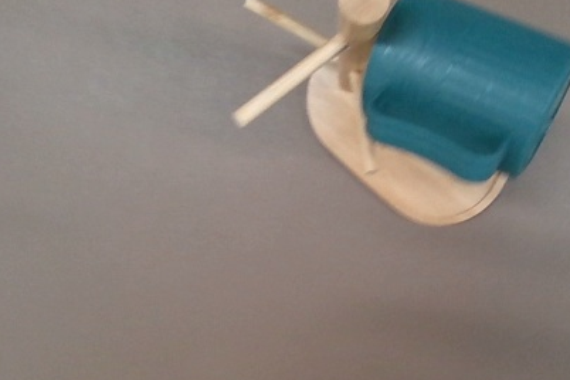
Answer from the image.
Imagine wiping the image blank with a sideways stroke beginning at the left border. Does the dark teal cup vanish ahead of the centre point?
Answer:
no
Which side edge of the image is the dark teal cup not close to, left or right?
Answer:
left
